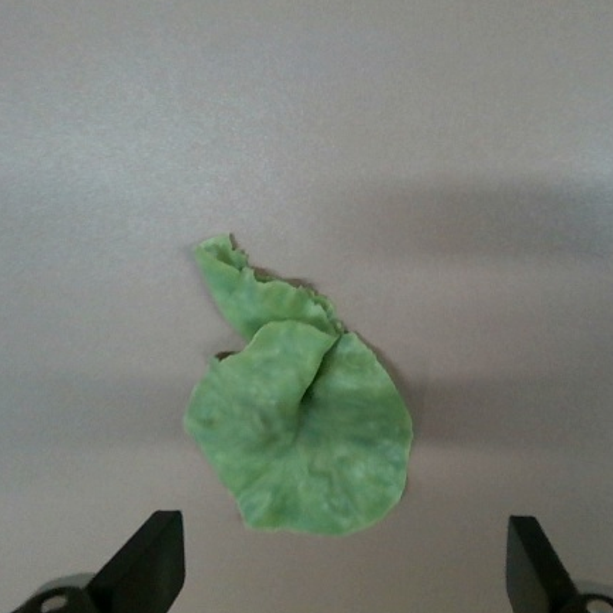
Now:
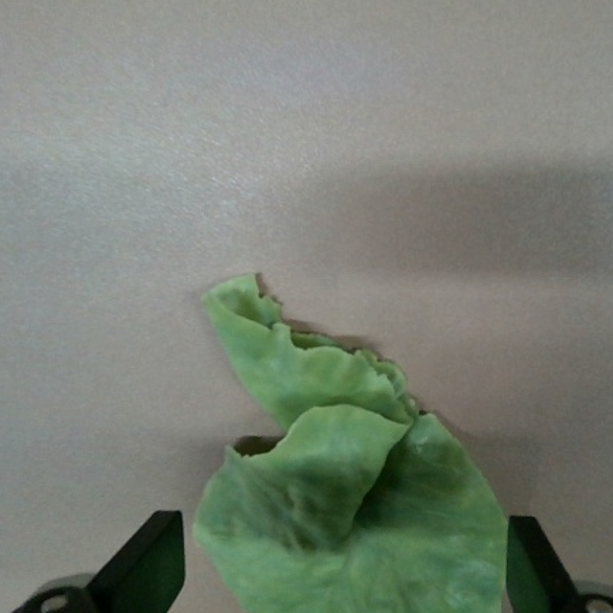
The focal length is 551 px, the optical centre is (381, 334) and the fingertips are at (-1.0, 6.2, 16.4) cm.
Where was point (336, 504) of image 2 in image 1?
[286, 393]
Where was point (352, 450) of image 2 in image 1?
[297, 352]
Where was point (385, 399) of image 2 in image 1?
[320, 321]
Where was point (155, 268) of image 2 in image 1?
[157, 229]
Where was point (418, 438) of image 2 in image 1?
[343, 348]
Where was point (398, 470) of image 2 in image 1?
[330, 372]
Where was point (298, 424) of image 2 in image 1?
[258, 334]
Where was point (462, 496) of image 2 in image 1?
[374, 389]
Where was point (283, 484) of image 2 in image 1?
[249, 378]
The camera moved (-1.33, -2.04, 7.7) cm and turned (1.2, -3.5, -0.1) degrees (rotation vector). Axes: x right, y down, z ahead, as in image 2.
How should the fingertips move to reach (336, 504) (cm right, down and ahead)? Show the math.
In image 1: (286, 393)
Lens distortion: small
Without the rotation = (286, 393) rotated by (-1.2, 3.5, 0.1) degrees = (320, 404)
Parallax in y = 404 - 504 = -100 px
Pixels from centre = 404 - 334 = 70 px
Depth = (focal length × move down - pixels from centre × move ahead) / parallax = (551 × (-2.04) - 70 × 7.7) / (-100) = (-1124.04 - 539) / (-100) = -1663.04 / (-100) = 16.6 cm
Right of the camera = (x - centre x) × depth / focal length = (336 - 381) × 16.6 / 551 = -1.4 cm
Down from the camera = (y - centre y) × depth / focal length = (504 - 334) × 16.6 / 551 = 5.1 cm
From the fingertips = (right, down, depth) - fingertips = (-1.4, 5.1, 16.6) - (-1.0, 6.2, 16.4) = (-0.4, -1.1, 0.2) cm
Between the fingers? maybe
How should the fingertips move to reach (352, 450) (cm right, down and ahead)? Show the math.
In image 1: (297, 352)
Lens distortion: small
Without the rotation = (297, 352) rotated by (-1.2, 3.5, 0.1) degrees = (331, 363)
Parallax in y = 363 - 450 = -87 px
Pixels from centre = 363 - 334 = 29 px
Depth = (focal length × move down - pixels from centre × move ahead) / parallax = (551 × (-2.04) - 29 × 7.7) / (-87) = (-1124.04 - 223.3) / (-87) = -1347.34 / (-87) = 15.5 cm
Right of the camera = (x - centre x) × depth / focal length = (352 - 381) × 15.5 / 551 = -0.8 cm
Down from the camera = (y - centre y) × depth / focal length = (450 - 334) × 15.5 / 551 = 3.3 cm
From the fingertips = (right, down, depth) - fingertips = (-0.8, 3.3, 15.5) - (-1.0, 6.2, 16.4) = (0.2, -2.9, -0.9) cm
Between the fingers? no
